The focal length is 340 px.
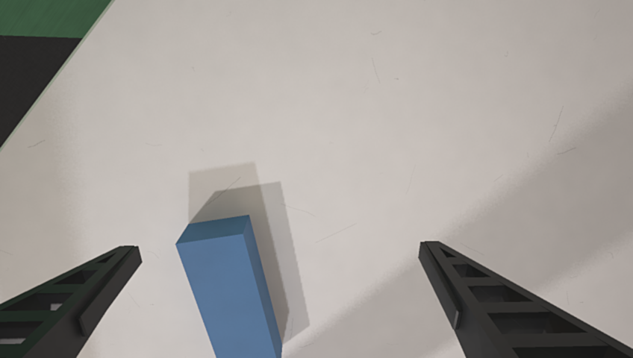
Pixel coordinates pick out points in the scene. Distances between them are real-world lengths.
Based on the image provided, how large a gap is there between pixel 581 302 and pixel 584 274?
0.025m

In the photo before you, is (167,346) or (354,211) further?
(167,346)

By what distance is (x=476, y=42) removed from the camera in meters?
0.170

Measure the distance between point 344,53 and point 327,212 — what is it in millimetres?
90

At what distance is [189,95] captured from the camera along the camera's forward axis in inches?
6.89

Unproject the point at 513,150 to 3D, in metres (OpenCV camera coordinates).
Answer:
(0.113, -0.016, 0.192)

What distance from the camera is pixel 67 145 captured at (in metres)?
0.182

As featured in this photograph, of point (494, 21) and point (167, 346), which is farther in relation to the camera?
point (167, 346)

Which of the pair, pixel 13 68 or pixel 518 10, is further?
pixel 13 68

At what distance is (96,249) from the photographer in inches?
8.14

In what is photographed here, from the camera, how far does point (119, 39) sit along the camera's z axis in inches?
6.46

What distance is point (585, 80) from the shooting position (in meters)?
0.179

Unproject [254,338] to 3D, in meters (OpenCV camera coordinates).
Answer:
(-0.038, 0.099, 0.208)

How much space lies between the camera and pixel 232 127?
0.597ft

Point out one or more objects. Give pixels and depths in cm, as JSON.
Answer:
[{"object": "block", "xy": [230, 288], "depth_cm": 19.4}]

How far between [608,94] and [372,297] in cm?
18.0

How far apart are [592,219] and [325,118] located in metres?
0.180

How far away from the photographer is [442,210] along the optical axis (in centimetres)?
20.5
